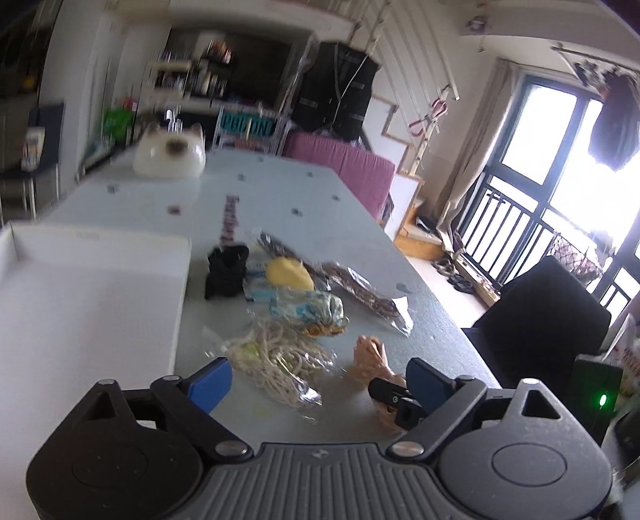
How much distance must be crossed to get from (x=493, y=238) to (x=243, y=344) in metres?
2.812

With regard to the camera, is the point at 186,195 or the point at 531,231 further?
the point at 531,231

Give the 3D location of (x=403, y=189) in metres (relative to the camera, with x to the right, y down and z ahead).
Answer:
(0.668, -0.810, 2.199)

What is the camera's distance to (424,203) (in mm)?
2837

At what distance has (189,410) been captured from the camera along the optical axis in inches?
2.94

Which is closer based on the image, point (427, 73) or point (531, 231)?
point (427, 73)

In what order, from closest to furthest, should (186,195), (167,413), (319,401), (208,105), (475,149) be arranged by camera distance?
(167,413) < (319,401) < (186,195) < (208,105) < (475,149)

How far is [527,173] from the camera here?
2.066 metres

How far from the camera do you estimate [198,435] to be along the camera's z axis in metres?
0.063

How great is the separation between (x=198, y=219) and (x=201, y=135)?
0.280 m

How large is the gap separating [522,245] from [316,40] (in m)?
2.247

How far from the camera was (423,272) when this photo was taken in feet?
8.141

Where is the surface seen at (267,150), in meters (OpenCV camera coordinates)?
(-0.341, -0.938, 1.809)

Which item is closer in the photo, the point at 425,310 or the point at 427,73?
the point at 425,310

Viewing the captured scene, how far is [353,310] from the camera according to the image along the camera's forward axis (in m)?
0.392

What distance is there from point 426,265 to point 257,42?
2.390 m

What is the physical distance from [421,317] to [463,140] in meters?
2.863

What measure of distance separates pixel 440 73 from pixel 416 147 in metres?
0.662

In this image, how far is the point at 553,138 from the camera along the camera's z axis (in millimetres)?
1753

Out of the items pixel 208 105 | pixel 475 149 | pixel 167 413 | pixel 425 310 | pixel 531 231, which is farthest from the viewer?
pixel 475 149

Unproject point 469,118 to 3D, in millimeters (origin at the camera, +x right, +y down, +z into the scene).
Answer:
(1499, -1726, 2320)

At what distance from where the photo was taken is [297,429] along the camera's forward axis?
230 millimetres

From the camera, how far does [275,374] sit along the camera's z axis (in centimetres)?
23.6
